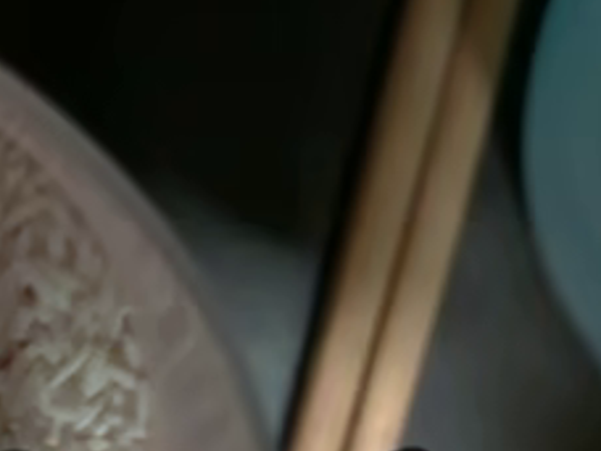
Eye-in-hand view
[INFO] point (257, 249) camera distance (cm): 12.0
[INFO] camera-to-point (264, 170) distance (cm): 11.7
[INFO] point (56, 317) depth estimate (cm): 10.4
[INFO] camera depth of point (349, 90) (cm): 11.7
